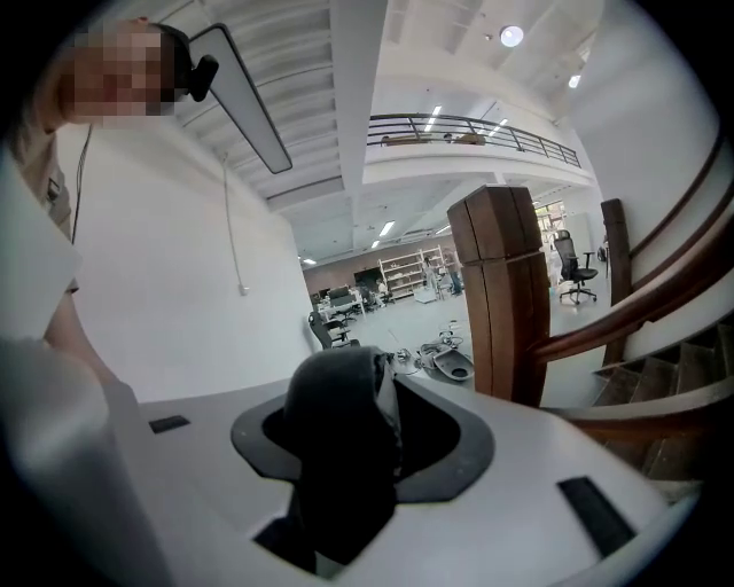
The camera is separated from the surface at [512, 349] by 0.3 m.
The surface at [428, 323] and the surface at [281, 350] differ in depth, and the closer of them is the surface at [281, 350].
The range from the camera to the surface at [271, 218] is 2.3 m.
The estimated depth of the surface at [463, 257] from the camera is 0.4 m.
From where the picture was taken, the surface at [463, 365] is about 1.6 m away.
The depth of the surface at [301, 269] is 3.3 m.
